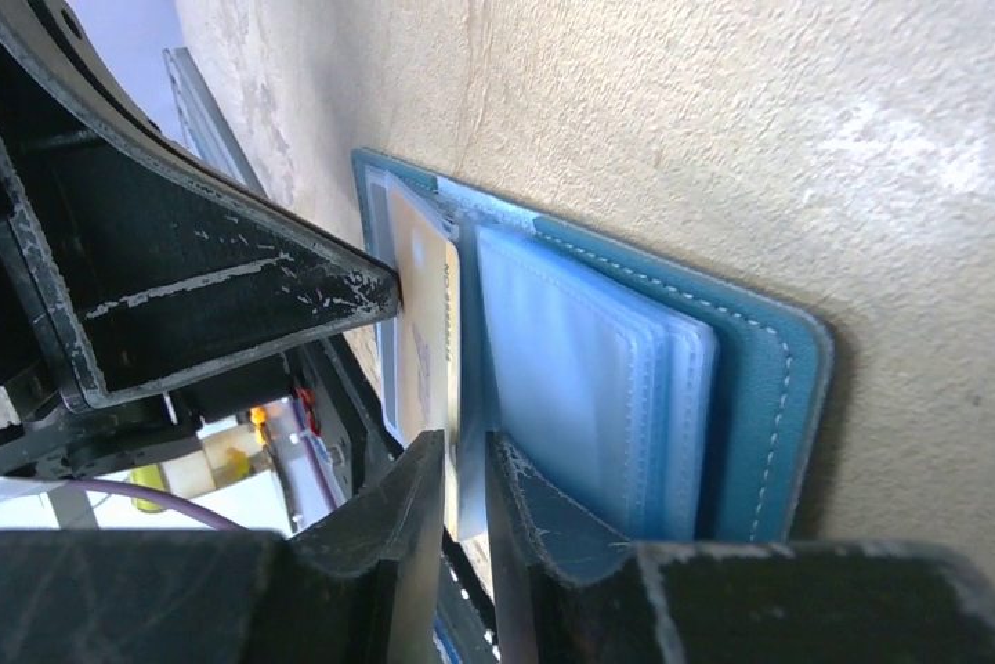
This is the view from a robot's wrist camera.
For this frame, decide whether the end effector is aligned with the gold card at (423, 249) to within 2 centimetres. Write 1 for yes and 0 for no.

0

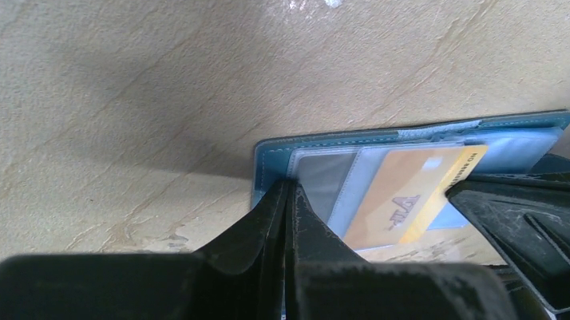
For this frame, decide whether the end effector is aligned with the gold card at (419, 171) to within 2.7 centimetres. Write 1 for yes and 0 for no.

0

